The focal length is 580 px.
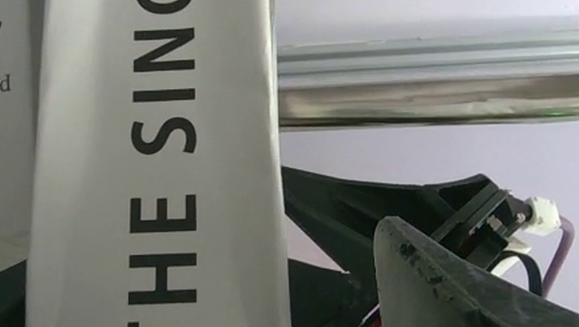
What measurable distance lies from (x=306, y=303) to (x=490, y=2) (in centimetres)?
43.2

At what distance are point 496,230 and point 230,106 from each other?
0.24m

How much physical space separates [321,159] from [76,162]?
61.3 centimetres

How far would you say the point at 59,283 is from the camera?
0.08m

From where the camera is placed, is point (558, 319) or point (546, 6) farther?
point (546, 6)

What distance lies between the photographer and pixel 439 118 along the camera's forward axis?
305 mm

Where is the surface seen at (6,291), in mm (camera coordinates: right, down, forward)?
(-45, 20, 88)

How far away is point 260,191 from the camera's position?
0.08 m

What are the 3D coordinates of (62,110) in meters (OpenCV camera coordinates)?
(-0.034, -0.008, 0.083)

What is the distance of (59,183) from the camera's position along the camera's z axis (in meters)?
0.08

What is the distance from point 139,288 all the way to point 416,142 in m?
0.63

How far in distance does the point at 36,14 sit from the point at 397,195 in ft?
0.62

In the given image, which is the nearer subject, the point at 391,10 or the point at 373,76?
the point at 391,10

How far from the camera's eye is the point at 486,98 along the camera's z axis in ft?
0.99

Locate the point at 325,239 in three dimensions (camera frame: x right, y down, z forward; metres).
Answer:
(0.015, 0.032, 0.247)

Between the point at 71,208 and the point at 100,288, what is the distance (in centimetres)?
1.2

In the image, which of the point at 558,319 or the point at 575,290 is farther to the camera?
the point at 575,290

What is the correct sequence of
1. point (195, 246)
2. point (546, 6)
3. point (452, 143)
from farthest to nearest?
1. point (452, 143)
2. point (546, 6)
3. point (195, 246)

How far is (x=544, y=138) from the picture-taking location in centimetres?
67.7

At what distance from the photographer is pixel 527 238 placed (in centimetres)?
64.8

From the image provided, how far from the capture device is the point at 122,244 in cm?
8.0

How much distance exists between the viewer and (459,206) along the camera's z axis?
290mm

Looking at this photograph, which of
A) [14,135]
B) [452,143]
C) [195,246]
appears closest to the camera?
[195,246]
